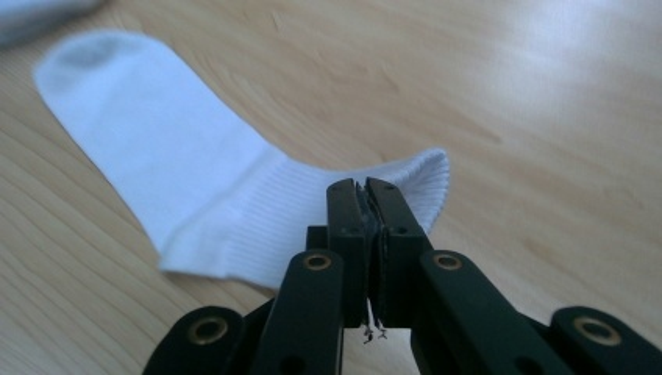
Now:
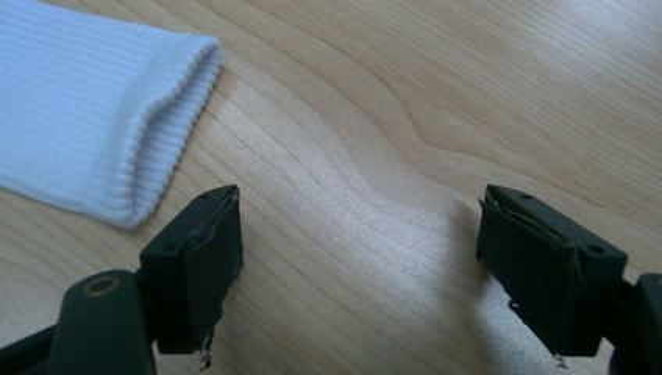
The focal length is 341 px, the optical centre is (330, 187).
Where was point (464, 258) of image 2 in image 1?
out of view
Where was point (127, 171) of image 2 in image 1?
out of view
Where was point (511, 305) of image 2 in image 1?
on the gripper
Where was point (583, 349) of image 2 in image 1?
on the gripper
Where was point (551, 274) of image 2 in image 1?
on the gripper
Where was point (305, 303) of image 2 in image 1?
out of view
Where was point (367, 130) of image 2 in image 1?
hidden
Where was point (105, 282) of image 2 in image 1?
on the gripper
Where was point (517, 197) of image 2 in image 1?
on the gripper
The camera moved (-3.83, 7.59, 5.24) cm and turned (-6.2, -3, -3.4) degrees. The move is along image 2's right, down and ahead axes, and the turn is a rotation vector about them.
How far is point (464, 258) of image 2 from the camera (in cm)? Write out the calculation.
Match in image 1: out of view, so can't triangulate
Estimated depth ≈ 10.5 cm
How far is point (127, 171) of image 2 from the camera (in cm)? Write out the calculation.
Match in image 1: out of view, so can't triangulate
Estimated depth ≈ 10.2 cm
